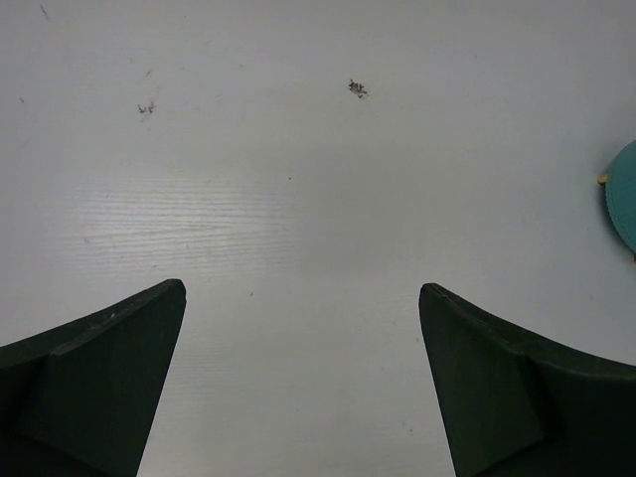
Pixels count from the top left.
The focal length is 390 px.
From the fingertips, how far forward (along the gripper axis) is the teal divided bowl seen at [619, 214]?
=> 0.172 m from the fingertips.
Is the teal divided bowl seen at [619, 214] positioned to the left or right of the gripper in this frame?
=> Easy: right.
